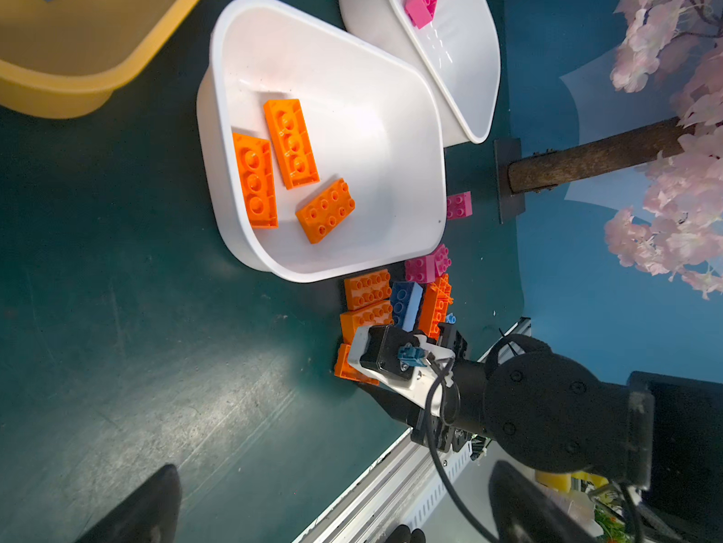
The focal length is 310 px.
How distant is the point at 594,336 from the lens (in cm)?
69.0

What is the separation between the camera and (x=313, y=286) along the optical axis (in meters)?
0.291

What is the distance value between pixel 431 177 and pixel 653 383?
239mm

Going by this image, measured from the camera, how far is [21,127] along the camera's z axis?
15.3 cm

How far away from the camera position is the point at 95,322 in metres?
0.169

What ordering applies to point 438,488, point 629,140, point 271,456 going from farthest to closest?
point 629,140
point 438,488
point 271,456

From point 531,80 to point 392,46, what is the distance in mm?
498

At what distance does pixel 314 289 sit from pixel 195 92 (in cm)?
17.1

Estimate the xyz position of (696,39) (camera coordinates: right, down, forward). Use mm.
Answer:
(421, -273, 461)

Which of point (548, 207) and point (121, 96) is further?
point (548, 207)

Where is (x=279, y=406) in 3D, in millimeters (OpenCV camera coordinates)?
(-75, 113, 259)

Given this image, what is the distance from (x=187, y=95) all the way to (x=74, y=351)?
0.172 metres

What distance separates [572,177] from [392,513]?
0.602m

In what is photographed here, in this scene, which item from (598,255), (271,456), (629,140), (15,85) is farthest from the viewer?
(598,255)

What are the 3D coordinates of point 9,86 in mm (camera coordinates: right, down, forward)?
(-138, -68, 115)

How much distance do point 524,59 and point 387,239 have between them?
552mm

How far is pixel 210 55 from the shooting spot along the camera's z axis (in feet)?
0.557

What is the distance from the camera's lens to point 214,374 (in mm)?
219

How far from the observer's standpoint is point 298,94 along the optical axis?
27.9 centimetres

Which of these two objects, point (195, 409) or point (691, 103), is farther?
point (691, 103)

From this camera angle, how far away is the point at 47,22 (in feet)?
0.533

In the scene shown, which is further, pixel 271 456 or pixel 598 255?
pixel 598 255

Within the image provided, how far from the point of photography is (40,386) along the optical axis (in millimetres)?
150
